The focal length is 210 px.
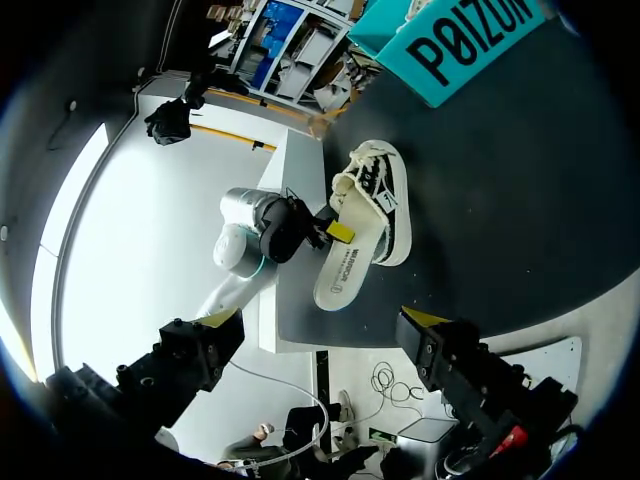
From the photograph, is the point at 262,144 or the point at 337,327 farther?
the point at 262,144

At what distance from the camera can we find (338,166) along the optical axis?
0.592 metres

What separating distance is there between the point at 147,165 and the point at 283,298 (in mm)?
1785

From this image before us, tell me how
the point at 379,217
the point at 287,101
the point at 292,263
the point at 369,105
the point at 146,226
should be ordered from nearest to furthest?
the point at 379,217 < the point at 369,105 < the point at 292,263 < the point at 146,226 < the point at 287,101

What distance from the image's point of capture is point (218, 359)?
0.250 ft

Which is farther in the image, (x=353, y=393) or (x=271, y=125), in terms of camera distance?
(x=271, y=125)

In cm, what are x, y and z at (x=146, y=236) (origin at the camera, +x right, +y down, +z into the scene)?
(-139.8, -1.1, 124.7)

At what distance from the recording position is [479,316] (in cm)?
19.4

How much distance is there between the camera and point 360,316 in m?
0.390

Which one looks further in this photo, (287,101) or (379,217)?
(287,101)

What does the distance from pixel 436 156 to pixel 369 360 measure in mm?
1382

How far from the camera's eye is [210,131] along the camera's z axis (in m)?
1.304

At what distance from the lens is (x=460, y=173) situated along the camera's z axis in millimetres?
254

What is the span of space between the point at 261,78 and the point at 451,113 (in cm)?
238.7

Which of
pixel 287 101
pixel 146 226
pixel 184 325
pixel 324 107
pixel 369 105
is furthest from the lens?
pixel 324 107

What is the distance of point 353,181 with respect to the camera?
0.333 metres

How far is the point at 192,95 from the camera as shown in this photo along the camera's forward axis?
4.566 ft

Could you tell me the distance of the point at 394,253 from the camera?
1.031ft

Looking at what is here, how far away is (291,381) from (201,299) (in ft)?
3.336

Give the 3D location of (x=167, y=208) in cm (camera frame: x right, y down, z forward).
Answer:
(-127.8, -24.3, 139.0)

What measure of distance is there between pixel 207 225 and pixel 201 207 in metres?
0.169

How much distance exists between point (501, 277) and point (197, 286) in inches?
67.21

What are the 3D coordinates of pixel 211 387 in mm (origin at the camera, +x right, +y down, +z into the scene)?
(-50, 67, 67)
